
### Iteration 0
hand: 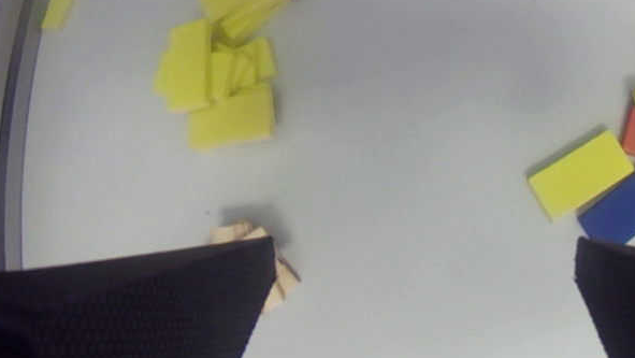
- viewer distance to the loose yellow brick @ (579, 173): 17.9 centimetres
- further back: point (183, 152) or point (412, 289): point (183, 152)

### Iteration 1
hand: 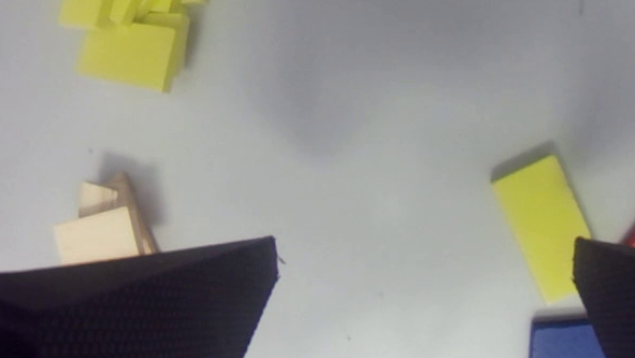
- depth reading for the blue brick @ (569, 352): 13.0 centimetres
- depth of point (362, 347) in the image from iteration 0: 20.1 centimetres
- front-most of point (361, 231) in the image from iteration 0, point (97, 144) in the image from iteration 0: point (361, 231) in the image from iteration 0
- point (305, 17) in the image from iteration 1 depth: 15.4 centimetres
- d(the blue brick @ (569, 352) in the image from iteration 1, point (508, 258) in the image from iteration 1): 3.6 centimetres
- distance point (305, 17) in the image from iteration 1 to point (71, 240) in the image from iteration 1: 11.5 centimetres
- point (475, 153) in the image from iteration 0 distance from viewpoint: 19.9 centimetres
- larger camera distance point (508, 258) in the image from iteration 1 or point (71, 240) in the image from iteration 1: point (71, 240) in the image from iteration 1
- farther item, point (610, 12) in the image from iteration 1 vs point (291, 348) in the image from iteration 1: point (291, 348) in the image from iteration 1
